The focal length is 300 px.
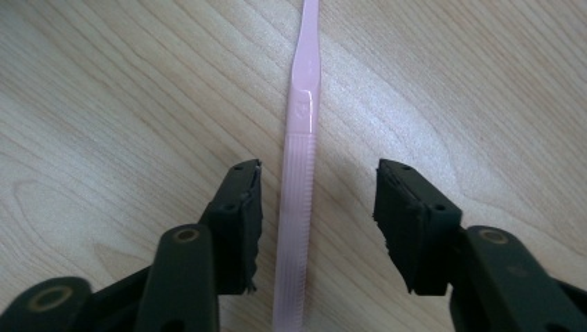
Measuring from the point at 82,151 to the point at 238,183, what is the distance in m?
0.088

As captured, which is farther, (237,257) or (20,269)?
(20,269)

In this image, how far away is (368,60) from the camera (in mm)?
124

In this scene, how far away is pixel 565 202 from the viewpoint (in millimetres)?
129

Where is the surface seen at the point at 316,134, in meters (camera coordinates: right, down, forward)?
(0.010, -0.013, 0.127)

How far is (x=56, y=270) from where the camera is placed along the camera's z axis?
13.2cm

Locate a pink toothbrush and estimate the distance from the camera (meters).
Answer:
(298, 180), 0.128 meters

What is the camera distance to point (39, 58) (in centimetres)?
12.4

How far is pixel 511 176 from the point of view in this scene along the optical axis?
0.420 ft

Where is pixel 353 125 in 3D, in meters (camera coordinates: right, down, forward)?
(0.025, -0.017, 0.126)

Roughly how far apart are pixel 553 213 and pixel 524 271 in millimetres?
101

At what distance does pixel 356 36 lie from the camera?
12.3cm

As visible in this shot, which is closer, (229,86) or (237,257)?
(237,257)

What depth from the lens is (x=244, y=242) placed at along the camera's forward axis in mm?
72

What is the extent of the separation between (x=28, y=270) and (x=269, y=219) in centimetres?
10.9

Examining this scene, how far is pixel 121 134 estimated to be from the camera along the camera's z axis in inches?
4.99

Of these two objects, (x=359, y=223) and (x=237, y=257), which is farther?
(x=359, y=223)

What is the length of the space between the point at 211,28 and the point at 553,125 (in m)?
0.149
